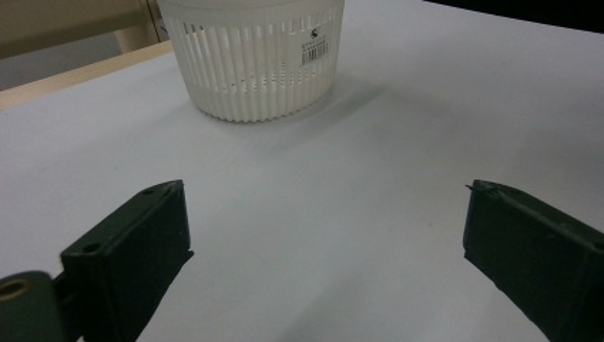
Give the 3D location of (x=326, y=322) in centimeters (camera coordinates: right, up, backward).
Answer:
(1.3, -7.2, -14.6)

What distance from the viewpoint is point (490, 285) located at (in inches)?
6.29

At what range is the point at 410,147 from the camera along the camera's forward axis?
0.245 m

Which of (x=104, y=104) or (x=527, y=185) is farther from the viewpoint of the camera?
(x=104, y=104)

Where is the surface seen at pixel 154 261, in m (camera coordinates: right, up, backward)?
(-0.036, -0.023, -0.076)

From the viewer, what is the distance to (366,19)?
0.484m

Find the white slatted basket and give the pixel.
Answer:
(252,60)

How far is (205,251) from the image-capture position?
0.573ft

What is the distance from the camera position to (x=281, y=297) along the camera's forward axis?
0.509 feet

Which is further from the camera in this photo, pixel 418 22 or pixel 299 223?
pixel 418 22

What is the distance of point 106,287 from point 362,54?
0.377 metres

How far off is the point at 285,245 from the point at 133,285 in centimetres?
11.5

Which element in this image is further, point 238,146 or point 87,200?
point 238,146

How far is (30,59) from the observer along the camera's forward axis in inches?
52.84

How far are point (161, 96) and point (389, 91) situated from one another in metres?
0.227

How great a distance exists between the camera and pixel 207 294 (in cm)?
15.6

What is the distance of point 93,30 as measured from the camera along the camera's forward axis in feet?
4.521

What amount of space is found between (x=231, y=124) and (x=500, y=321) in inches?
8.90
